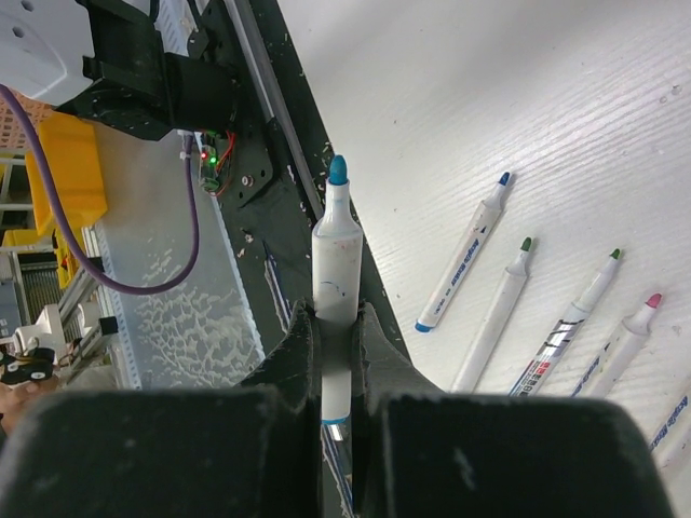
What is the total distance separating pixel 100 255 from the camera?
28.15 inches

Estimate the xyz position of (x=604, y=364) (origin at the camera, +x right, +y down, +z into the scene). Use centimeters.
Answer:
(12.7, 5.1, 20.5)

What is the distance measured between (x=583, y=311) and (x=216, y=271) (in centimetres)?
35.6

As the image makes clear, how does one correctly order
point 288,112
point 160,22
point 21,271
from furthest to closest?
1. point 21,271
2. point 160,22
3. point 288,112

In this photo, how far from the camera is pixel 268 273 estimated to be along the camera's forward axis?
0.383 m

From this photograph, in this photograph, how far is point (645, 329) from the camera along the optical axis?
7.60 inches

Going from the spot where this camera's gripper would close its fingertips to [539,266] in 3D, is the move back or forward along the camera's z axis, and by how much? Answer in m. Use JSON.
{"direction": "forward", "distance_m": 0.076}

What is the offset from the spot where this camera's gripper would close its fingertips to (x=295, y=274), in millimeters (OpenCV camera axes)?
(-41, -5, 215)

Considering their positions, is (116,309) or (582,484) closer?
(582,484)

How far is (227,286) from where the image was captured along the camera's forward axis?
0.441 metres

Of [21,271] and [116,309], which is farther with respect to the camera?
[21,271]

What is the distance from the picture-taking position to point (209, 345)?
477mm

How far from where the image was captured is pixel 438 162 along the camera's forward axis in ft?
0.860

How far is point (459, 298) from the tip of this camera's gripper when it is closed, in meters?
0.133

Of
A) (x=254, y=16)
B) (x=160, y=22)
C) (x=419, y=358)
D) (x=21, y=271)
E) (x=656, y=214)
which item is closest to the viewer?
(x=656, y=214)

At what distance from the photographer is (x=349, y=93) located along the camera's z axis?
0.308 meters

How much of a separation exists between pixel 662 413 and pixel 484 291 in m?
0.100

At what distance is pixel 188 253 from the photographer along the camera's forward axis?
0.496 meters

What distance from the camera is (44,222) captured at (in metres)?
0.659

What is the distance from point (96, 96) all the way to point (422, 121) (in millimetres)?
225

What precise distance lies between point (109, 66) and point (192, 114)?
0.274 feet

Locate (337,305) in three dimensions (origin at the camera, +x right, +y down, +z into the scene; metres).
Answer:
(-0.002, 0.013, 0.120)

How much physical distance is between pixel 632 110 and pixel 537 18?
69 mm

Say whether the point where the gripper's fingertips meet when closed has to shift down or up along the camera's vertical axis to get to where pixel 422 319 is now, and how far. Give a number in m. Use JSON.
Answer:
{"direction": "down", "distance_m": 0.021}

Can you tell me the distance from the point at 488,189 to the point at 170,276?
1.407 ft

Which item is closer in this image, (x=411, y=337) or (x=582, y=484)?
(x=582, y=484)

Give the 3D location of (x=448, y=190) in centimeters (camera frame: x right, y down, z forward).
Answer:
(6.4, -4.3, 26.0)
